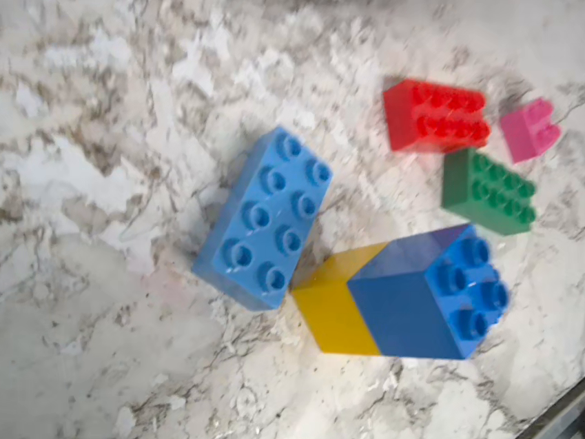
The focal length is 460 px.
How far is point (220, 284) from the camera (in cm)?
17.7
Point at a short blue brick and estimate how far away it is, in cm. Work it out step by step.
Location: (247, 262)
Opposite edges: (231, 296), (306, 147)
Span in pixels = sqrt((306 - 231)^2 + (296 - 147)^2) = 167 px
Real span ≈ 6.6 cm
Distance = focal length * real span / span in pixels = 460 * 6.6 / 167 = 18.2 cm
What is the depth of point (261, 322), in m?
0.195
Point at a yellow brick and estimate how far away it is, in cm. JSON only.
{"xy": [324, 300], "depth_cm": 18.6}
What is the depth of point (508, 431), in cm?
28.1
